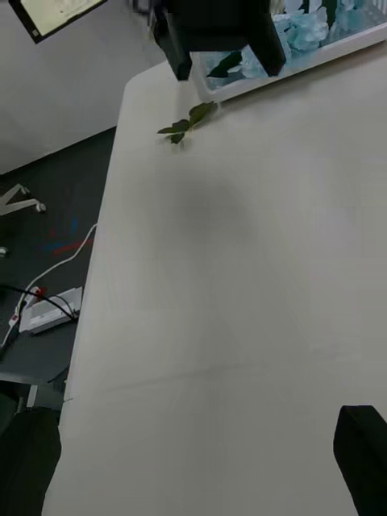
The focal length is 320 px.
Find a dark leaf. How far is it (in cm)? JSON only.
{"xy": [197, 114], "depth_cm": 61.8}
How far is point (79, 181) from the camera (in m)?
2.269
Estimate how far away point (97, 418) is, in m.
0.336
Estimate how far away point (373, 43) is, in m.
0.525
